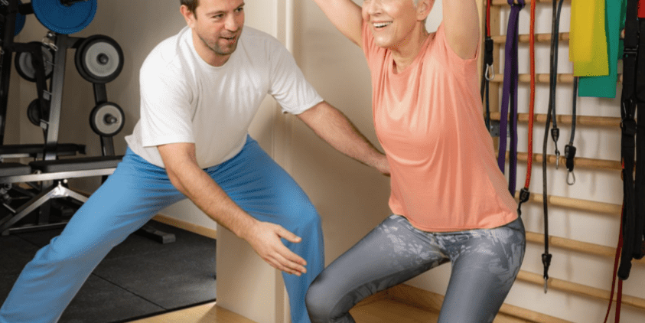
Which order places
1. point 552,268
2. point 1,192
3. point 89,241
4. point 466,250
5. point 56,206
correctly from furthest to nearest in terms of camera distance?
point 56,206 → point 1,192 → point 552,268 → point 89,241 → point 466,250

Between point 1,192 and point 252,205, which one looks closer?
point 252,205

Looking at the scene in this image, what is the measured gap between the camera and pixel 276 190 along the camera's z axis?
89.0 inches

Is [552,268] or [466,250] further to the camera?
[552,268]

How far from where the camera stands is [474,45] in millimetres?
1518

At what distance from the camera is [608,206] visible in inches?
87.3

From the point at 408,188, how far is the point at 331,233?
115 cm

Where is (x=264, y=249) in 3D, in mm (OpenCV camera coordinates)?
(-140, 210, 1622)

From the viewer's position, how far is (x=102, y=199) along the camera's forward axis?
215cm

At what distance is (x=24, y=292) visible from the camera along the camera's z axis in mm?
2100

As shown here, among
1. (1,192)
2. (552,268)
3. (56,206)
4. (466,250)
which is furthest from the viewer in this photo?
(56,206)

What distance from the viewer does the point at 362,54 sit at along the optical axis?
2.89 m

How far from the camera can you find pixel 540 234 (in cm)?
243

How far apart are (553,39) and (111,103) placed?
3.12 metres

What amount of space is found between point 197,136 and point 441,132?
91 centimetres

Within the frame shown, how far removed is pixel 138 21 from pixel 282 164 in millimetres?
2635

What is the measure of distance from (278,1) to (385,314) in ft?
4.39

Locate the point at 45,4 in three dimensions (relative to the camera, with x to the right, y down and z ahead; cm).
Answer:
(-184, -104, 442)

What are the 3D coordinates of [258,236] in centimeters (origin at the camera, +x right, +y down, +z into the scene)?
(-15, 18, 164)

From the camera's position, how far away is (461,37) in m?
1.49

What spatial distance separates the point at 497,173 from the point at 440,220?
0.18 meters

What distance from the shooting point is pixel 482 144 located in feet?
5.26

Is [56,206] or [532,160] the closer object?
[532,160]
